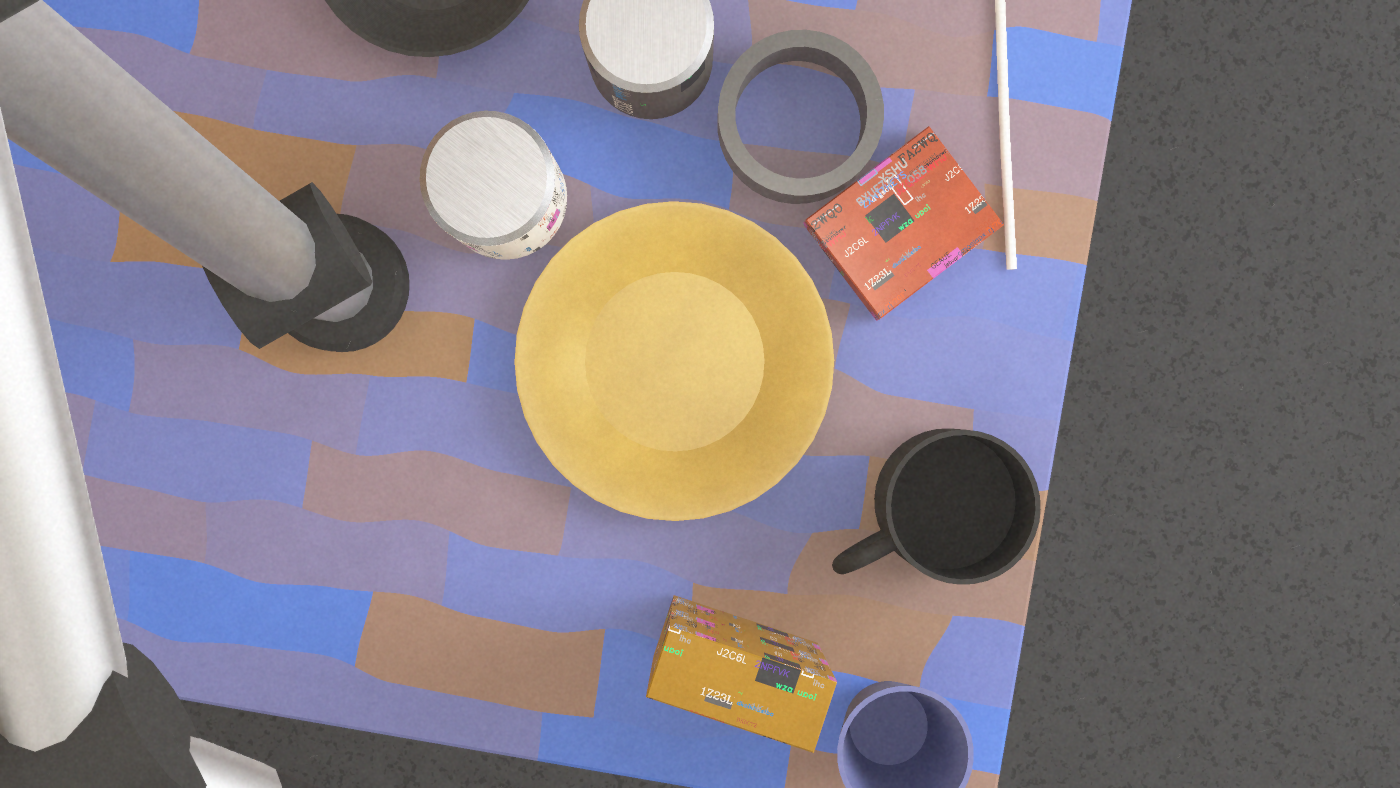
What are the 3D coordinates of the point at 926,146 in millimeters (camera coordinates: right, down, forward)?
(133, -145, 1183)

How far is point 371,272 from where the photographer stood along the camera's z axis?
1.17m

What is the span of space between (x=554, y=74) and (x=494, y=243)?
0.15 meters

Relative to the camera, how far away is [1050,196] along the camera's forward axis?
1.21 metres

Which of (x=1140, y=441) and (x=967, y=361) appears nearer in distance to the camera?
(x=967, y=361)

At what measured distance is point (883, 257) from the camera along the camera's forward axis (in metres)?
1.18

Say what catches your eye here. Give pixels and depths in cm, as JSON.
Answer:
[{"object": "can", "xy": [648, 53], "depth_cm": 110.1}]

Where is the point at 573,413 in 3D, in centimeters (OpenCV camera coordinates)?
(-7.5, 1.2, 120.0)

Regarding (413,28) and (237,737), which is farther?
(237,737)

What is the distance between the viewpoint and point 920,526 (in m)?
1.21

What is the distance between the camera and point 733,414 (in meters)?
1.21

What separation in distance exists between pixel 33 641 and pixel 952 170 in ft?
2.19

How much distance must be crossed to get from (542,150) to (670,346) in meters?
0.16

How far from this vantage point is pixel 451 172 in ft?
3.61

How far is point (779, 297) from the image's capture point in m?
1.20

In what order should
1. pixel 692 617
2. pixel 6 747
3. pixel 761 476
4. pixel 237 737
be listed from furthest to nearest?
pixel 237 737 > pixel 761 476 > pixel 692 617 > pixel 6 747

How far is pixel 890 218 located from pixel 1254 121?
0.81 meters

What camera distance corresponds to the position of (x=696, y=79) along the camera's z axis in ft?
3.72
